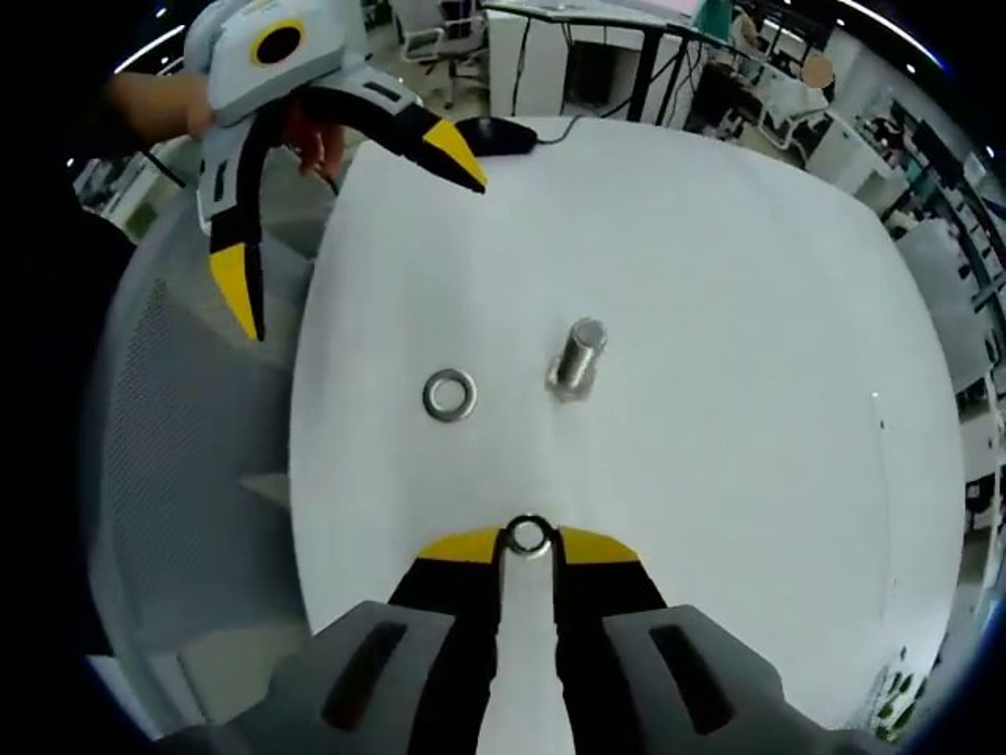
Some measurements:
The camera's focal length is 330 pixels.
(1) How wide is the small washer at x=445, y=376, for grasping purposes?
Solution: I'd say 1.4 in.
